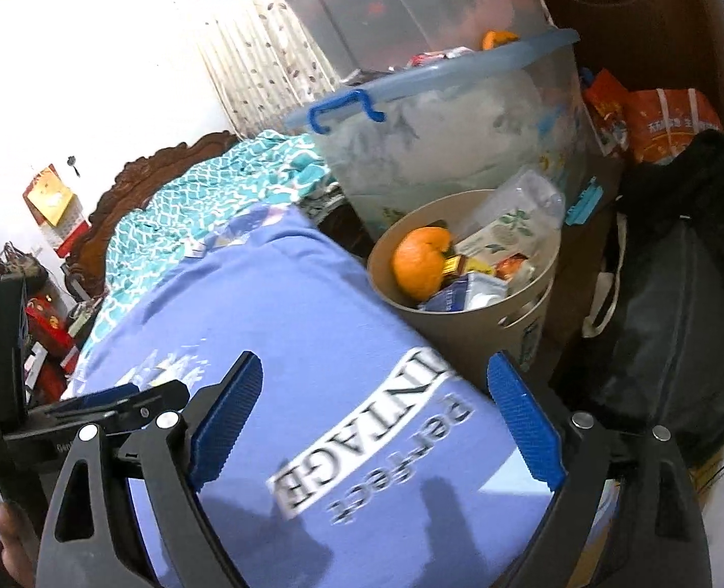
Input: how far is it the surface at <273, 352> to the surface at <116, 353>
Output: ~19.6 inches
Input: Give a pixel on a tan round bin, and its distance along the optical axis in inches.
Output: <456, 325>, 10.6 inches
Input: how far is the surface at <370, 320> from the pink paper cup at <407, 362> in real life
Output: No pink paper cup in view, so I can't say.
